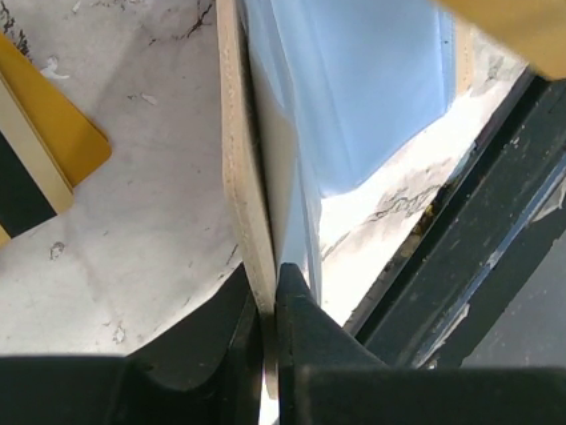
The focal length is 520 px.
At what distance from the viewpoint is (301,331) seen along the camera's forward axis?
9.2 centimetres

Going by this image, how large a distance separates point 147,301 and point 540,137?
0.714 feet

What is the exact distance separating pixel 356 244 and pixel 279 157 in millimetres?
114

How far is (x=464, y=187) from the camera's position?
27.0 centimetres

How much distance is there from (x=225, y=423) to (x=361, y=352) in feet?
0.103

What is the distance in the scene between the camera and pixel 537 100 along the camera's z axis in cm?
25.7

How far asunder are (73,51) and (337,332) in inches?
3.61

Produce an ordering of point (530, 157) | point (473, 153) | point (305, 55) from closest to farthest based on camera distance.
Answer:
point (305, 55) → point (473, 153) → point (530, 157)

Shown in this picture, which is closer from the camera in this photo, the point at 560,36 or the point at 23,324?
the point at 560,36

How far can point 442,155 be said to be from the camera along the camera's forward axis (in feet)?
0.756

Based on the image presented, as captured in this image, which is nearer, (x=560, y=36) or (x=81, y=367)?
(x=81, y=367)

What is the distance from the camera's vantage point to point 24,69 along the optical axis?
120 mm

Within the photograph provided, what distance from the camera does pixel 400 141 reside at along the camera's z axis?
197 millimetres

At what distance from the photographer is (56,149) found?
134mm

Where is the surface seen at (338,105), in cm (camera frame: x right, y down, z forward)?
(1.8, -3.4, 16.4)

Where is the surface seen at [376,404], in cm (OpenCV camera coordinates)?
(0.6, 1.2, 3.2)

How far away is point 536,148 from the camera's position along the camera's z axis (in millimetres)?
276

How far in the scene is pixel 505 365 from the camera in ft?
1.387

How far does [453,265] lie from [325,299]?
9.3 centimetres

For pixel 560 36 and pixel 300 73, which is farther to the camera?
pixel 300 73

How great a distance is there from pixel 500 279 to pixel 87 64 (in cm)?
28.6

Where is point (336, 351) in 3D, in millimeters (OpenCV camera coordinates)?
(8, 22, 83)

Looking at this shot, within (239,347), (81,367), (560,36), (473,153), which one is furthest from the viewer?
(473,153)
